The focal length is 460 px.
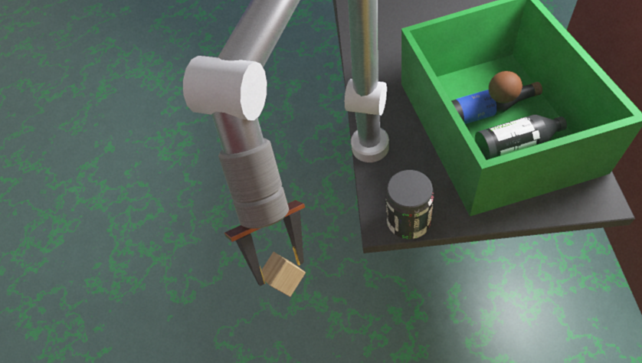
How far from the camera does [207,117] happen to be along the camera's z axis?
2.115 meters

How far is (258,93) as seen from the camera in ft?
1.690

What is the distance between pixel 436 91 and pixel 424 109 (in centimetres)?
11.9

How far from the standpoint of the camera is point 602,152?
847 mm

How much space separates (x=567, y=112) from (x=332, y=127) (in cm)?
109.9

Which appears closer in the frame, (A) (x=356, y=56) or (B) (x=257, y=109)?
(B) (x=257, y=109)

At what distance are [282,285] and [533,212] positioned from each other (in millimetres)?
577

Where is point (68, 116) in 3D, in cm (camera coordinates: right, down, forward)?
(-125.0, -32.0, 225.8)

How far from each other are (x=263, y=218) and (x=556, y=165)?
590 millimetres

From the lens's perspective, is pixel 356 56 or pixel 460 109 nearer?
pixel 356 56

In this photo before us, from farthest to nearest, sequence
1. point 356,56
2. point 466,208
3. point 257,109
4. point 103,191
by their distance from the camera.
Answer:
point 103,191
point 466,208
point 356,56
point 257,109

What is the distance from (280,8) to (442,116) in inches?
19.13

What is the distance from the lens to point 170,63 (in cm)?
236.6

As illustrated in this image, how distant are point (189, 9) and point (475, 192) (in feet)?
7.453

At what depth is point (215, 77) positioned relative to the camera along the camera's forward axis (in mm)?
483

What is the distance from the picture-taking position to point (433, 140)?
40.13 inches

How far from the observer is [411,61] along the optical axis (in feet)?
3.310

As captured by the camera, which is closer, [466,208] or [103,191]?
[466,208]

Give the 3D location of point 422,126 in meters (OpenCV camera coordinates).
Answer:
(0.237, -0.128, 1.065)

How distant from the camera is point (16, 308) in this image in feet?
5.628

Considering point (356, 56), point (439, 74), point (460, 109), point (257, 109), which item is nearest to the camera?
point (257, 109)

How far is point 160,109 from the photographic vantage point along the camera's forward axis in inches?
86.29

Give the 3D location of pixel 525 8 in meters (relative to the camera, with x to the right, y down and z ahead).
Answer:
(0.460, -0.391, 1.028)
